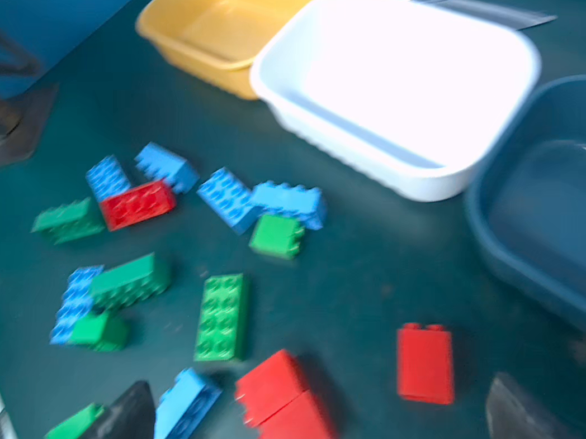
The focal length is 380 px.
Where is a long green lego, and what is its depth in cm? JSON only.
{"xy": [222, 325], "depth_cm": 30.7}
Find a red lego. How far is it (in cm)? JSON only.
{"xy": [427, 374], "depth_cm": 24.2}
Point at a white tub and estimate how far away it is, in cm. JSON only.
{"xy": [401, 83], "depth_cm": 41.4}
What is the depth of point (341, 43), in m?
0.442
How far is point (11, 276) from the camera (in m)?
0.423
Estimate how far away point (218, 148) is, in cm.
44.1
